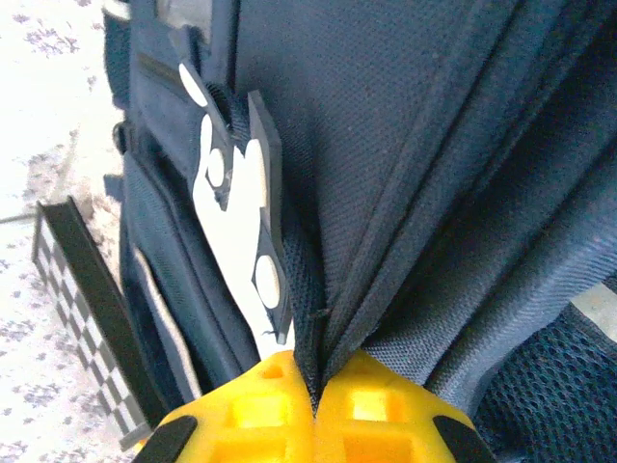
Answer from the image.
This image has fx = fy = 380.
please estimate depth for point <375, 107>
0.090 m
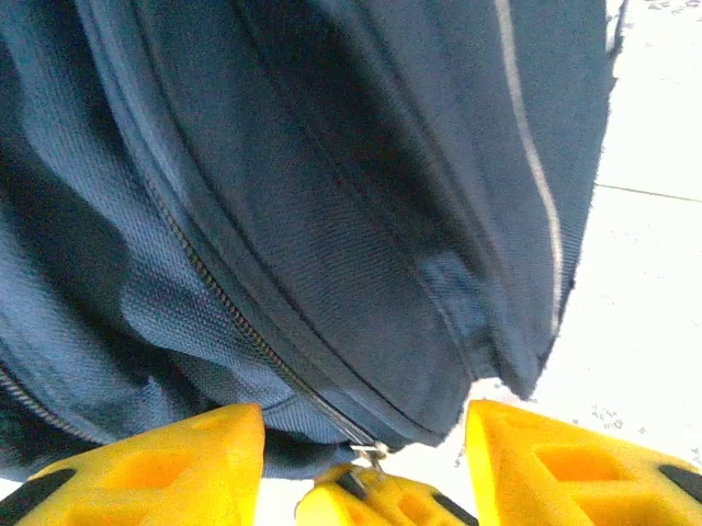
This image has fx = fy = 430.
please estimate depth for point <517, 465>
0.064 m
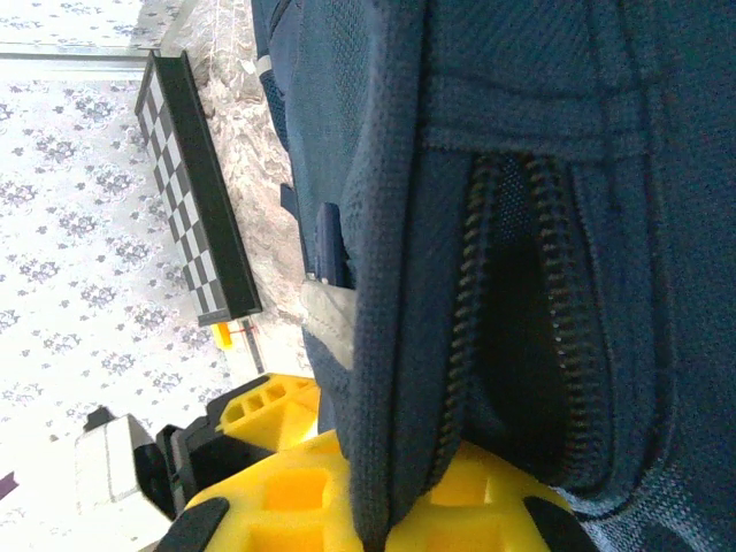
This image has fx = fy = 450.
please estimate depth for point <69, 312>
0.686 m
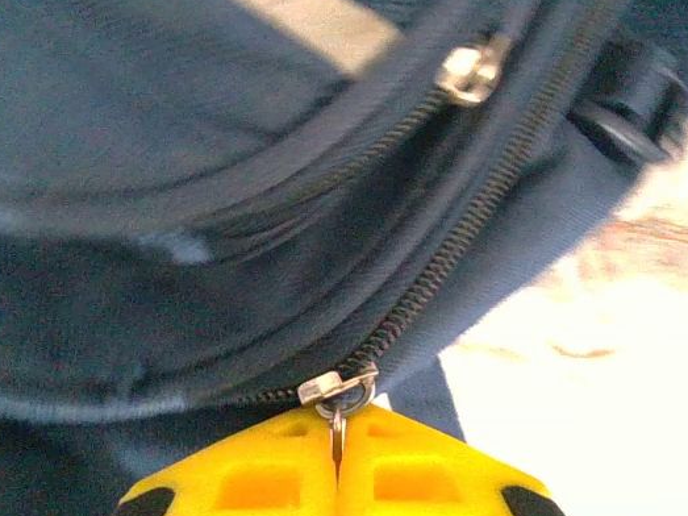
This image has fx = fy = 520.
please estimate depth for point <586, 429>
0.222 m
